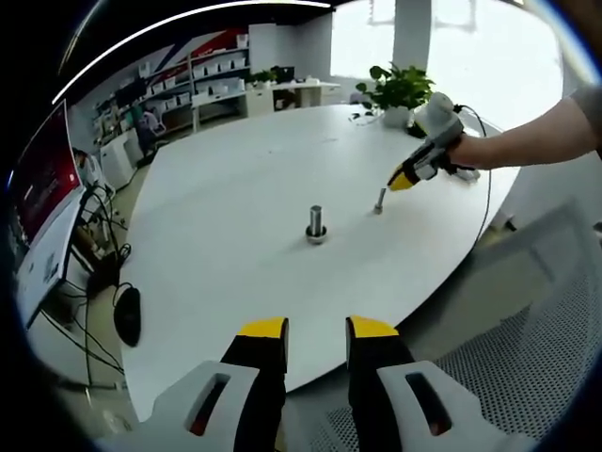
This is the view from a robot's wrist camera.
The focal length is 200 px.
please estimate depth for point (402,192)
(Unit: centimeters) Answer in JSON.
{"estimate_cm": 46.1}
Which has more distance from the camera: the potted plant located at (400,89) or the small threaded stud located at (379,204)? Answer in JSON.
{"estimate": "potted plant"}
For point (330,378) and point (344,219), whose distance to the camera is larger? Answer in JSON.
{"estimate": "point (344,219)"}
